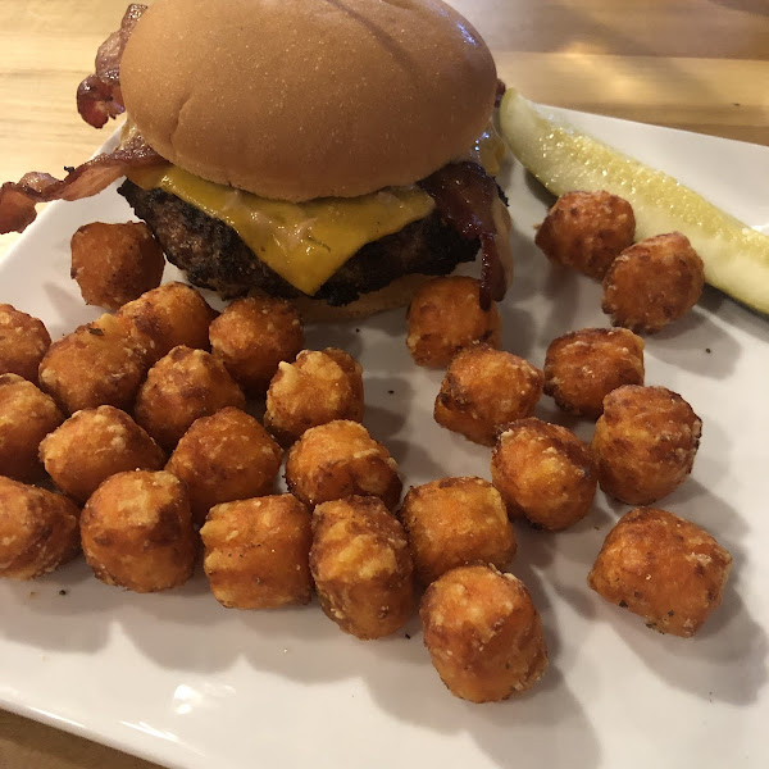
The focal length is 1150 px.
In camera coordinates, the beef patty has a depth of 32.5 cm.
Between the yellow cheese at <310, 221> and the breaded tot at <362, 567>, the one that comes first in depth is the breaded tot.
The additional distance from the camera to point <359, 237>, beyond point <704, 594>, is 5.0 cm.
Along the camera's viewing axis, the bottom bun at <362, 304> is 34.4 cm out.
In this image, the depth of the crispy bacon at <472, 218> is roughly 31.9 cm.
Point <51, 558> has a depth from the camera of 27.7 cm.
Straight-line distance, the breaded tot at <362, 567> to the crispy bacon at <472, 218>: 10.9 cm.
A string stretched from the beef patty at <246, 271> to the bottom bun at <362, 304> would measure 3.8 cm.
